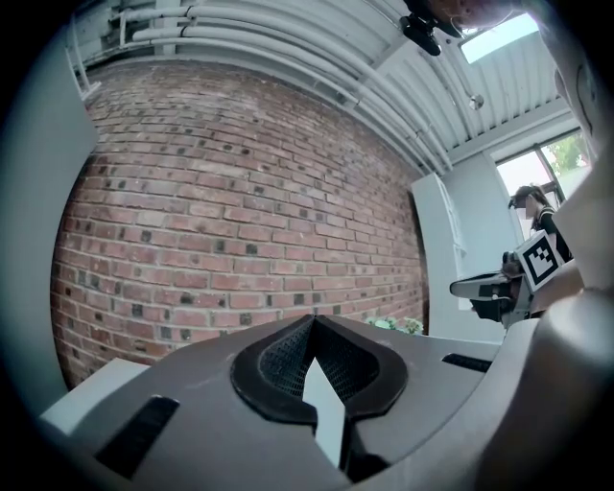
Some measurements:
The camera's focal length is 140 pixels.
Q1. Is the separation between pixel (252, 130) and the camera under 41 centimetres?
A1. no

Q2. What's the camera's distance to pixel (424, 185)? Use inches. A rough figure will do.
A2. 42 inches

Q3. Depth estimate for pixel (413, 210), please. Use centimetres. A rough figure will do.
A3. 123 centimetres

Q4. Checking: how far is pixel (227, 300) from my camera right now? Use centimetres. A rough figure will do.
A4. 41 centimetres

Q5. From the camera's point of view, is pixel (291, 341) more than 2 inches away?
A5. yes

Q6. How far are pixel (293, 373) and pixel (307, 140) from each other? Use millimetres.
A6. 924 millimetres

